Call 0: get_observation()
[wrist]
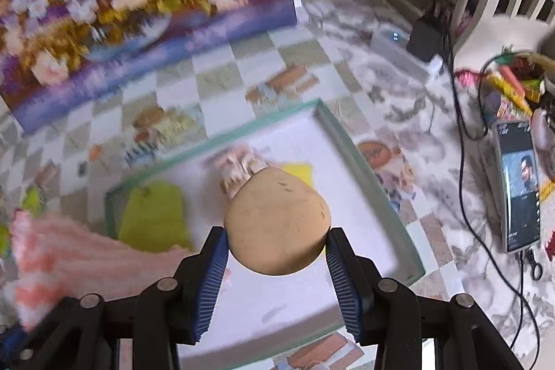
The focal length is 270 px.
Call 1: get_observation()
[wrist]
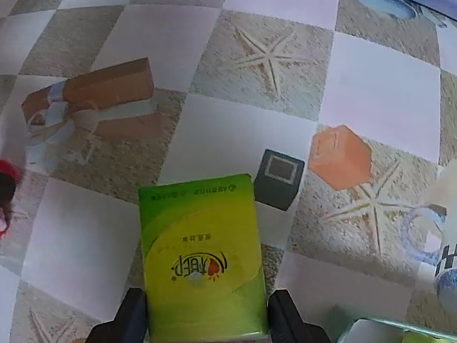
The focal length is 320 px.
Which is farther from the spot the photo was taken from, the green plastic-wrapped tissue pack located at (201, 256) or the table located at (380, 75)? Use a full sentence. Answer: Of the green plastic-wrapped tissue pack located at (201, 256) and the table located at (380, 75), the one sitting further away is the table.
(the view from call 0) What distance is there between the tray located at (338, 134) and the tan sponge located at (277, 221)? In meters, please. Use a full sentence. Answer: Going straight from the tray located at (338, 134) to the tan sponge located at (277, 221) covers 0.219 metres.
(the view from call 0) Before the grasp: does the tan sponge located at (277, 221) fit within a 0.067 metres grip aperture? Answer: yes
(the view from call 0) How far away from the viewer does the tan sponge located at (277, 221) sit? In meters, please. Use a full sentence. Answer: The camera is separated from the tan sponge located at (277, 221) by 0.115 metres.
